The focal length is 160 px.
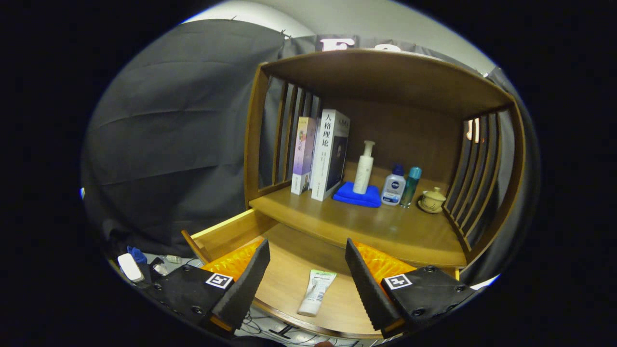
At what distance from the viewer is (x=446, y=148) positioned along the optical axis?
38.6cm

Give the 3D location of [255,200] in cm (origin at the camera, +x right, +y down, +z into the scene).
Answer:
(-14.4, 5.9, 37.7)

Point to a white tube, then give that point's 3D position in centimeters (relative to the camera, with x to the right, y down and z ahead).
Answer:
(315, 291), at (0.5, 24.8, 23.1)

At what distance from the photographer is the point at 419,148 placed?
440 mm

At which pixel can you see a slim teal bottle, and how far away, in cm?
(410, 185), 39.6 cm

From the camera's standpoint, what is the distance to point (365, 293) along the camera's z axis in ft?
0.231

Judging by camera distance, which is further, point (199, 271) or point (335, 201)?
point (335, 201)

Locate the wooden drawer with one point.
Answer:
(227, 234)

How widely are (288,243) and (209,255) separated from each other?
8.29 inches

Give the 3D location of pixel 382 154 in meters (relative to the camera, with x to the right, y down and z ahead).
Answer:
(0.245, -0.100, 0.508)

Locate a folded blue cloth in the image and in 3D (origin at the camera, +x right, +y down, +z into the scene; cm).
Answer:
(356,198), at (11.9, 5.7, 41.5)

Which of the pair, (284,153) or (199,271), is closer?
(199,271)

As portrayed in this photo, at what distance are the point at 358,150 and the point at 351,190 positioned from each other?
0.186 metres

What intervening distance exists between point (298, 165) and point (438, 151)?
47.5 centimetres

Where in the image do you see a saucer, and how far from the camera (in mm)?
[429,211], 371 mm

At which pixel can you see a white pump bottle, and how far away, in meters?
(364, 168), 0.443 meters

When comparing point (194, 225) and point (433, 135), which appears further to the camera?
point (194, 225)

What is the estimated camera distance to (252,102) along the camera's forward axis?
0.290 meters

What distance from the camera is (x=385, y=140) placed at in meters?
0.493

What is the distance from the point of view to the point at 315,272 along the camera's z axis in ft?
0.957

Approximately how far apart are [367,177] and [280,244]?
32.6 centimetres

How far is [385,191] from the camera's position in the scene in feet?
1.394

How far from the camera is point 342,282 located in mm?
267
